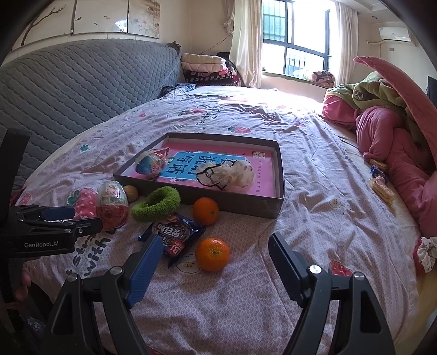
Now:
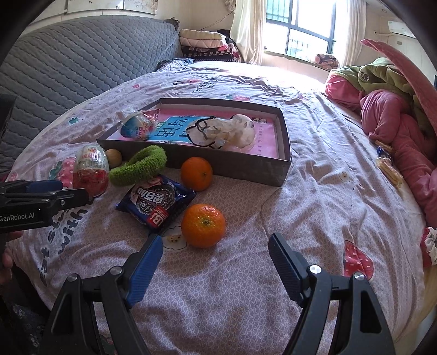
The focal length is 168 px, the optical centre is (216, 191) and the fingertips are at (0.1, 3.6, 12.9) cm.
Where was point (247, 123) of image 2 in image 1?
[247, 166]
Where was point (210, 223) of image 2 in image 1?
[218, 252]
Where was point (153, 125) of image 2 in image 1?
[164, 163]
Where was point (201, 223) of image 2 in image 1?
[212, 253]
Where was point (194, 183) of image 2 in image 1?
[203, 219]
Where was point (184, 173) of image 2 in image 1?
[195, 212]
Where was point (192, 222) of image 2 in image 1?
[204, 252]
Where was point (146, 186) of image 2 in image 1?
[165, 222]
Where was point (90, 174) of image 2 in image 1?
[113, 209]
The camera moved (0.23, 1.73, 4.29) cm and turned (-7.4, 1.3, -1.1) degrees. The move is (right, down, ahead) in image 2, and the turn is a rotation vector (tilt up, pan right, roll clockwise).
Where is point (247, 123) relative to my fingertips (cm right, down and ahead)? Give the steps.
In image 1: (247, 166)
Lens distortion: too large to triangulate
Estimated depth ≈ 17.7 cm
Right of the camera ≈ 3.5 cm
Down from the camera ≈ -7.7 cm
From the fingertips = (right, down, depth) − fingertips = (3.5, -7.7, 17.7) − (0.1, 3.6, 12.9) = (3.4, -11.3, 4.8) cm
Would the fingertips close on that exact spot? no
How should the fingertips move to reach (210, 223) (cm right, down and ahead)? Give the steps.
In image 1: (218, 252)
Lens distortion: small
With the camera's turn undone = (218, 252) rotated by (7.4, -1.3, 1.1) degrees = (213, 228)
Disparity in y = 228 − 223 = 5 px, too small to triangulate
Estimated depth ≈ 14.0 cm
Right of the camera = (x − centre x) × depth ÷ focal length = (210 − 216) × 14.0 ÷ 168 = -0.5 cm
Down from the camera = (y − centre y) × depth ÷ focal length = (223 − 191) × 14.0 ÷ 168 = 2.7 cm
From the fingertips = (right, down, depth) − fingertips = (-0.5, 2.7, 14.0) − (0.1, 3.6, 12.9) = (-0.6, -0.9, 1.1) cm
Would the fingertips close on that exact spot? maybe
